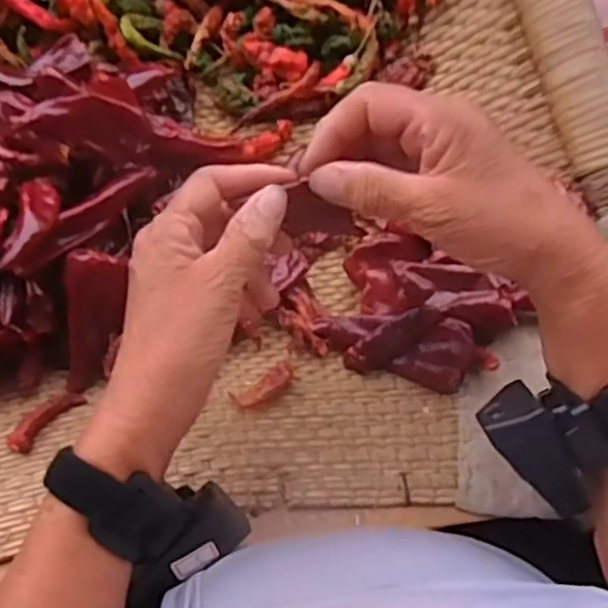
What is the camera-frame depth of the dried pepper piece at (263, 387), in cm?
44.2
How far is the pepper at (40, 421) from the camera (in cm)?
43.0
